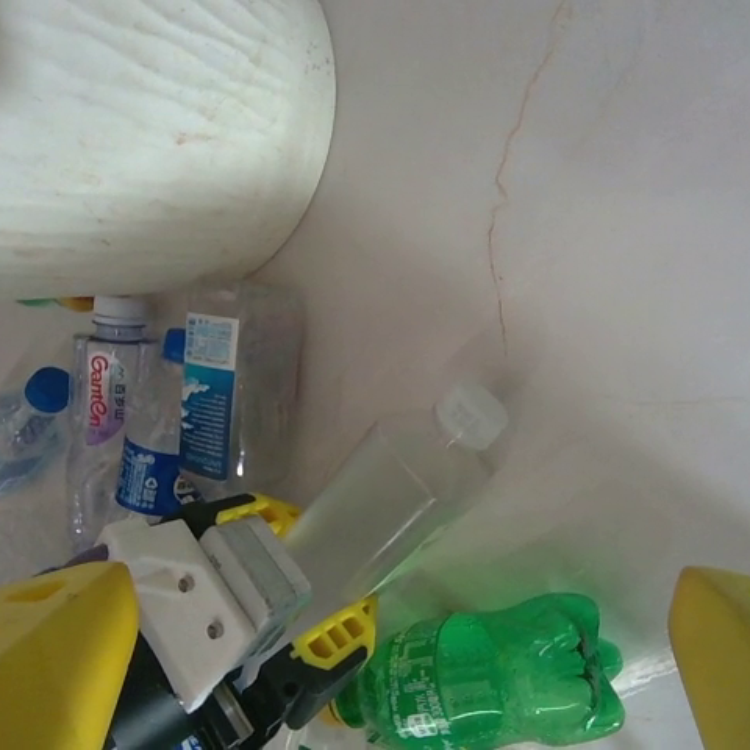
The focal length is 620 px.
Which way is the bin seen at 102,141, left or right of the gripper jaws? left
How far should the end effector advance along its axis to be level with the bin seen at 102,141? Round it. 17 centimetres
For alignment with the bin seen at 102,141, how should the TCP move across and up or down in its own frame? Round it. left by 11 centimetres, up by 5 centimetres
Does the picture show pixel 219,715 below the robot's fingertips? yes
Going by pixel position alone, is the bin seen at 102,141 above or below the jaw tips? above
